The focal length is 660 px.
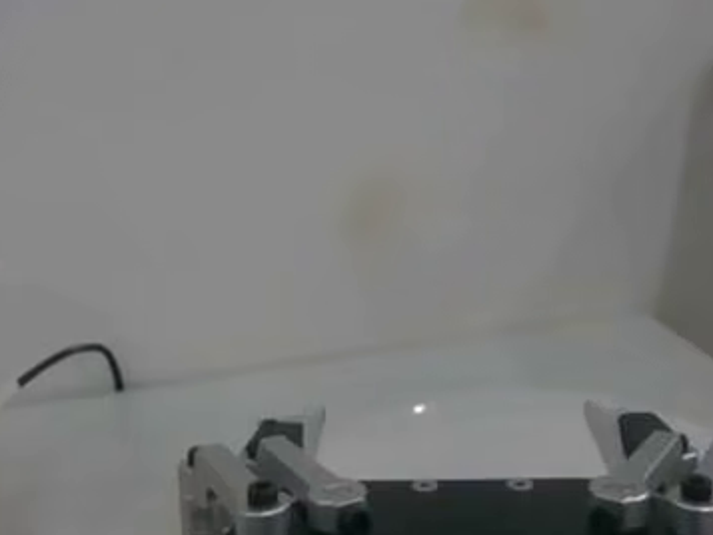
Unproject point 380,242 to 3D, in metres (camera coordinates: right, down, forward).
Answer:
(0.024, -0.023, 0.622)

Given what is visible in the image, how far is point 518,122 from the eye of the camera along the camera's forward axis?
60.5cm

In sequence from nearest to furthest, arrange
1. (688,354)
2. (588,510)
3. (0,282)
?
(588,510) < (688,354) < (0,282)

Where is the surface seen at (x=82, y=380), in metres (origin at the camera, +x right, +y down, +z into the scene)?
(-0.246, 0.102, 0.631)

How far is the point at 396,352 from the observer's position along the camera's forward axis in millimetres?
635

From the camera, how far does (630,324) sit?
630mm

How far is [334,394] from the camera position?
0.567m

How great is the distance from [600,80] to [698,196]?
160 mm

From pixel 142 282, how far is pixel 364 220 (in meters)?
0.206

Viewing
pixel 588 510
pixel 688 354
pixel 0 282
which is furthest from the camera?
pixel 0 282

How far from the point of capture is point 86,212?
59.7cm

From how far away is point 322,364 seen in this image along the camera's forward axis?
631 mm

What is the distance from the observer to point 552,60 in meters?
0.593

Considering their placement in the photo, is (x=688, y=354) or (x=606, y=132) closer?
(x=688, y=354)

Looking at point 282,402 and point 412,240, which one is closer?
point 282,402

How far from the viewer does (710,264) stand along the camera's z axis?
2.146ft

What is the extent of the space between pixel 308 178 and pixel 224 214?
0.081m

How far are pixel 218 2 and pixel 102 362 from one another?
333 mm

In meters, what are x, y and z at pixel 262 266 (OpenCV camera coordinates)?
(-0.084, -0.001, 0.619)

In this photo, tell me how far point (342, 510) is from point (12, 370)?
56.6 centimetres

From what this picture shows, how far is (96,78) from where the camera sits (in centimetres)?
57.3

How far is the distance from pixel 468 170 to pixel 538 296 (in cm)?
14.7
